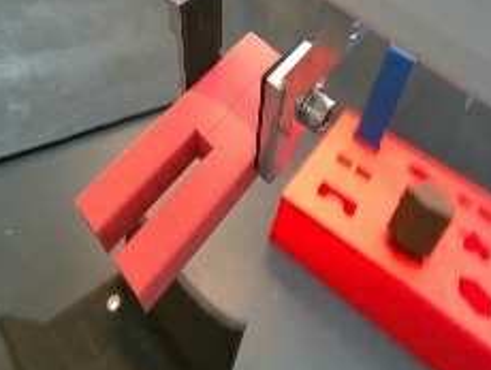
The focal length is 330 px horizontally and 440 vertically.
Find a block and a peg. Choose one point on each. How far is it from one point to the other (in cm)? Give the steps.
Block: at (391, 93), depth ~ 41.1 cm
Peg: at (423, 217), depth ~ 29.6 cm
Offset across the image ~ 11.1 cm
Depth offset = 41.1 - 29.6 = 11.5 cm
Total distance = sqrt(offset across the image**2 + depth offset**2) = sqrt(11.1**2 + 11.5**2) = 16.0 cm
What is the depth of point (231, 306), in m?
0.306
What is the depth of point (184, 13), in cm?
12.7
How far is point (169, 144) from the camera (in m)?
0.132
